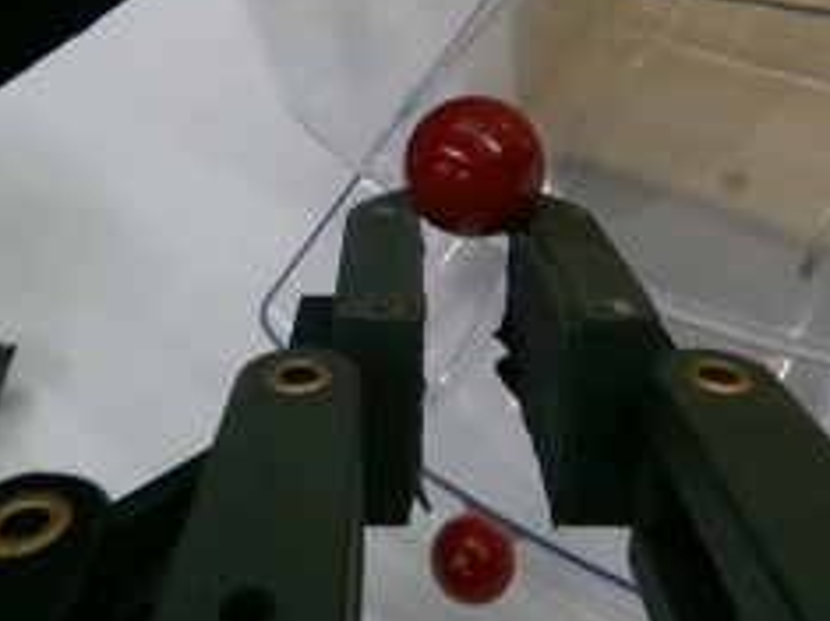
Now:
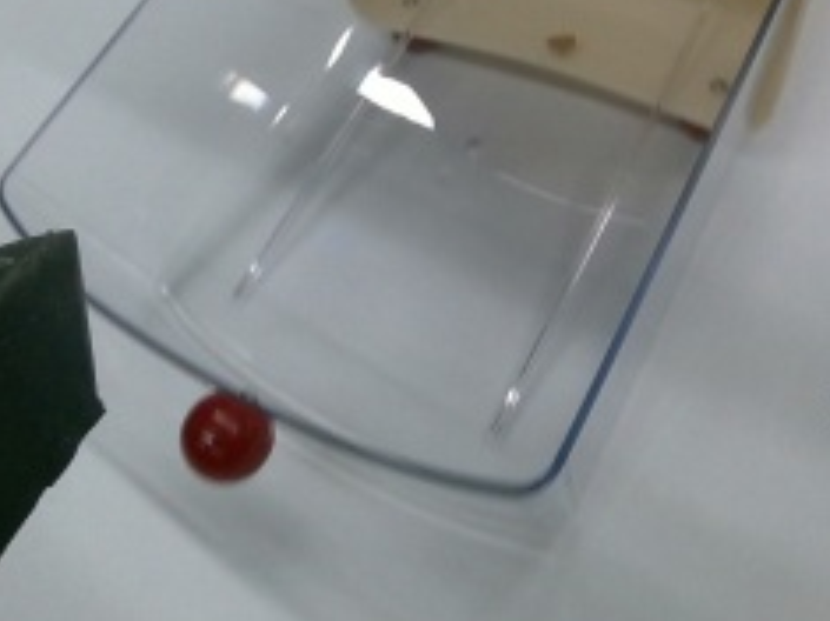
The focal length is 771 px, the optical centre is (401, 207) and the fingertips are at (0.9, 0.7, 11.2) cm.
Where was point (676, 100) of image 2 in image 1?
out of view
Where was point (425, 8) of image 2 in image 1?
[593, 135]
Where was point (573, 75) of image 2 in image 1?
[743, 211]
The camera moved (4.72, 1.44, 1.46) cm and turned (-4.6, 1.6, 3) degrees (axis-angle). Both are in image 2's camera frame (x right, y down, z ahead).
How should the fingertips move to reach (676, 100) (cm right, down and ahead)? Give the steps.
Same point in image 1: out of view, so can't triangulate
Depth ≈ 20.6 cm
Right of the camera = (x - centre x) * depth / focal length = (676 - 401) * 20.6 / 771 = 7.3 cm
Down from the camera = (y - centre y) * depth / focal length = (100 - 207) * 20.6 / 771 = -2.9 cm
Offset = (right, down, depth) - fingertips = (7.3, -2.9, 20.6) - (0.9, 0.7, 11.2) = (6.4, -3.6, 9.4) cm
Is that point where the fingertips would close? no
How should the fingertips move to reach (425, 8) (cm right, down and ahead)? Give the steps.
Same point in image 1: (593, 135)
Lens distortion: small
Corrected for the turn = (593, 135) rotated by (4.6, -1.6, -3) degrees = (567, 63)
Parallax in x = 567 - 425 = 142 px
Pixels from centre = 567 - 401 = 166 px
Depth = (focal length * move right - pixels from centre * move ahead) / parallax = (771 * 4.72 - 166 * 1.46) / 142 = (3639.12 - 242.36) / 142 = 3396.76 / 142 = 23.9 cm
Right of the camera = (x - centre x) * depth / focal length = (425 - 401) * 23.9 / 771 = 0.7 cm
Down from the camera = (y - centre y) * depth / focal length = (8 - 207) * 23.9 / 771 = -6.2 cm
Offset = (right, down, depth) - fingertips = (0.7, -6.2, 23.9) - (0.9, 0.7, 11.2) = (-0.2, -6.9, 12.7) cm
Is that point where the fingertips would close? no
